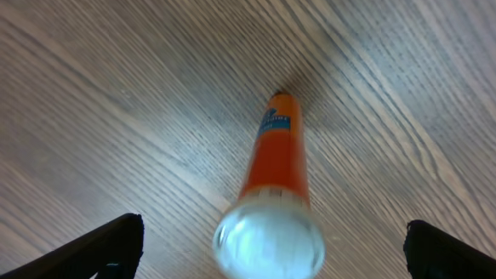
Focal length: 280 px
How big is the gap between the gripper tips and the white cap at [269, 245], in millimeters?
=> 14 millimeters.
